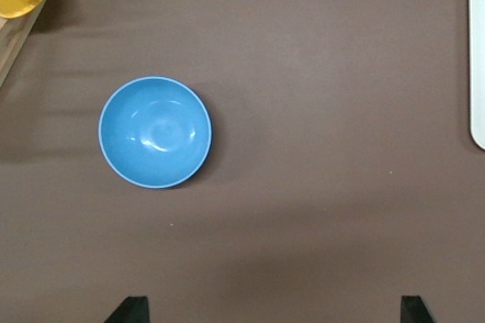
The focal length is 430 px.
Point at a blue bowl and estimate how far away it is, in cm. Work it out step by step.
Pixel: (154, 122)
Endpoints: (99, 132), (211, 132)
Apparent size = 211 − 99 = 112 px
True size ≈ 13.3 cm
Depth = focal length × true size / apparent size = 430 × 13.3 / 112 = 51.1 cm
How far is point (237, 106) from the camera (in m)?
0.561
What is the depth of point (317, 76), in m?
0.563
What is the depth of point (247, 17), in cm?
55.6
